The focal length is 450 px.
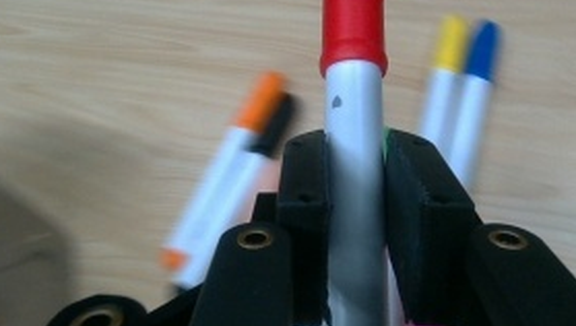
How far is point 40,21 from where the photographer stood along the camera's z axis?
408 mm

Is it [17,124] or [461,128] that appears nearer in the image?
[461,128]

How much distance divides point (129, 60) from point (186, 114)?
0.270 feet

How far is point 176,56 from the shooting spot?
1.117ft

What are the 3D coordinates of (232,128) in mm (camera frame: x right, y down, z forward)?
(-36, -22, 294)

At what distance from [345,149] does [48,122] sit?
0.306 metres

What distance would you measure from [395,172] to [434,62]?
0.209 m

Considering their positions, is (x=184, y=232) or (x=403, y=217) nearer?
(x=403, y=217)

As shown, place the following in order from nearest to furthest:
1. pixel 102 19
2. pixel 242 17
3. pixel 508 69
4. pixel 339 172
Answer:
pixel 339 172, pixel 508 69, pixel 242 17, pixel 102 19

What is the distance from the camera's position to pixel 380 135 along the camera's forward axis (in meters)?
0.108

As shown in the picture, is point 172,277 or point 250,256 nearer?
point 250,256

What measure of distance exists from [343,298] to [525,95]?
0.705 ft

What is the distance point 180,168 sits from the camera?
289 millimetres

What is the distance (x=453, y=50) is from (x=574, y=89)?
2.82 inches

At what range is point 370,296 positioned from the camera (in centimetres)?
9.1

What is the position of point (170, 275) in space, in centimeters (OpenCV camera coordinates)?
(-6.5, 6.2, 25.5)

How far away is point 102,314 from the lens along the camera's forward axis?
63 millimetres

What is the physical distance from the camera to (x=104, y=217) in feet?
0.937

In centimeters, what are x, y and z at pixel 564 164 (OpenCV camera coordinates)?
(14.5, 0.1, 22.7)

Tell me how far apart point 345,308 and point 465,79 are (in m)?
0.200

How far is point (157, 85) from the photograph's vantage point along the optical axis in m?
0.331

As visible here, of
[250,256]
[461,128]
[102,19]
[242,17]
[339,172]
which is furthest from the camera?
[102,19]

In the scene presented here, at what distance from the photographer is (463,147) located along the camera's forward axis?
0.761 ft
